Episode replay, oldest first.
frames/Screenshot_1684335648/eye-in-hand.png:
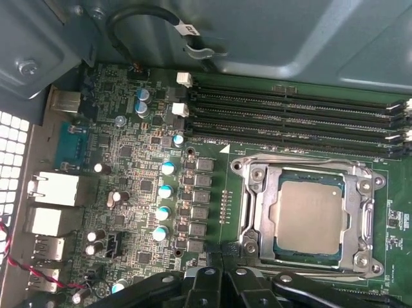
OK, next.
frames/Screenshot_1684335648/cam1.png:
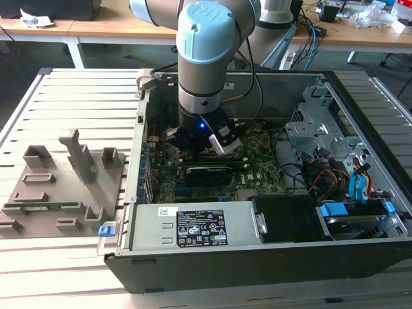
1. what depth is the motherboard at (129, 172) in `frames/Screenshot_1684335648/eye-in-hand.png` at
0.171 m
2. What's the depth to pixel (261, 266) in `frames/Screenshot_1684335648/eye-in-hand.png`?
0.158 m
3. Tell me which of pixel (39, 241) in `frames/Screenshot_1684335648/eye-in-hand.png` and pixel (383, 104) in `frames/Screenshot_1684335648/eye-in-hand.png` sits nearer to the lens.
pixel (39, 241) in `frames/Screenshot_1684335648/eye-in-hand.png`
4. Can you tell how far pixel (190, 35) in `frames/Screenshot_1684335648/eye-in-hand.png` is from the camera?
0.144 m
